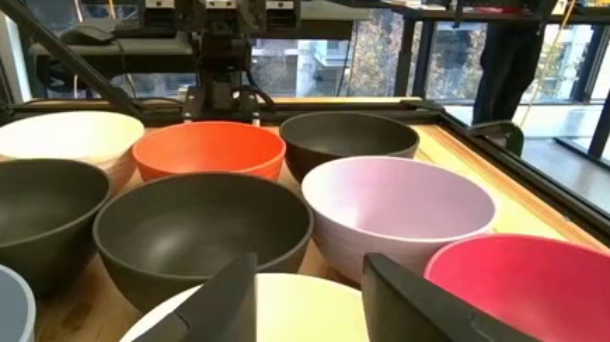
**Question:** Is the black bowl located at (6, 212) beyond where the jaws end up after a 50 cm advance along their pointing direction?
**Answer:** no

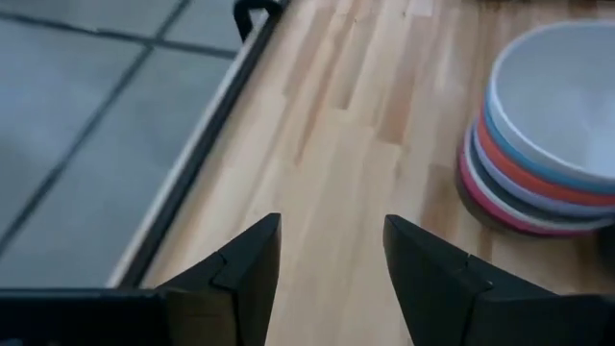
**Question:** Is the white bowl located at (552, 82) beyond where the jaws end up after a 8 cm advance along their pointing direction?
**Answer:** yes

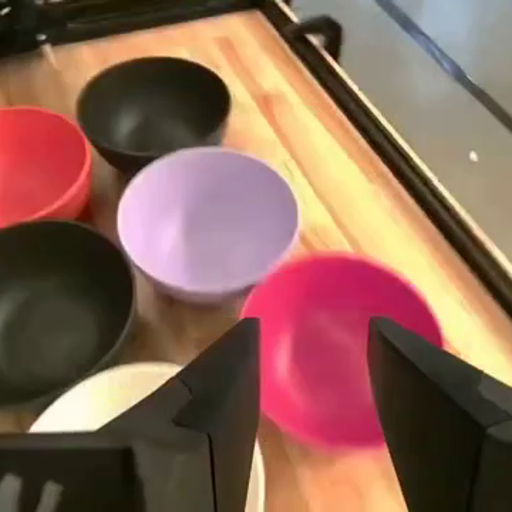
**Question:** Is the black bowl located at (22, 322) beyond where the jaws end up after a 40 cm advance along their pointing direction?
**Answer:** no

